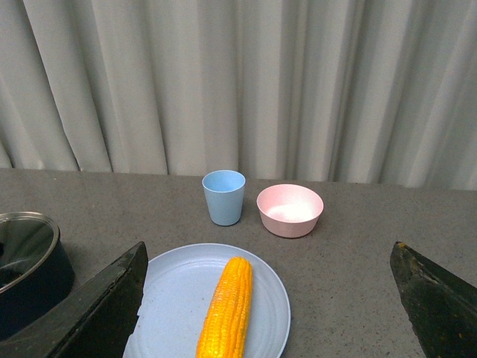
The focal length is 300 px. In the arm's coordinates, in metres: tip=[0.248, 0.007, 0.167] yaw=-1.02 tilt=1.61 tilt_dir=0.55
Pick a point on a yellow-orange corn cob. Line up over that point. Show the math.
Yellow-orange corn cob: pixel (227, 306)
Spot straight below the gripper: below the picture
Error right in the picture ≈ -0.028 m
Error up in the picture ≈ 0.161 m
Picture right, in the arm's axes = (cos(yaw), sin(yaw)) = (cos(-1.02), sin(-1.02)) = (0.523, -0.852)
Picture up, in the arm's axes = (-sin(yaw), cos(yaw)) = (0.852, 0.523)
Move = error right * picture right + error up * picture up = -0.028 * (0.523, -0.852) + 0.161 * (0.852, 0.523) = (0.123, 0.108) m
Target = tip + move = (0.248, 0.007) + (0.123, 0.108) = (0.371, 0.115) m
Distance to move = sqrt(0.123^2 + 0.108^2) = 0.164 m
Lined up already (within 0.02 m)? 0.164 >= 0.02, so no
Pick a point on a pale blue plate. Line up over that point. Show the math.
Pale blue plate: pixel (168, 298)
Spot straight below the gripper: below the picture
Error right in the picture ≈ -0.113 m
Error up in the picture ≈ 0.209 m
Picture right, in the arm's axes = (cos(yaw), sin(yaw)) = (cos(-1.02), sin(-1.02)) = (0.523, -0.852)
Picture up, in the arm's axes = (-sin(yaw), cos(yaw)) = (0.852, 0.523)
Move = error right * picture right + error up * picture up = -0.113 * (0.523, -0.852) + 0.209 * (0.852, 0.523) = (0.119, 0.206) m
Target = tip + move = (0.248, 0.007) + (0.119, 0.206) = (0.367, 0.213) m
Distance to move = sqrt(0.119^2 + 0.206^2) = 0.238 m
Lined up already (within 0.02 m)? 0.238 >= 0.02, so no
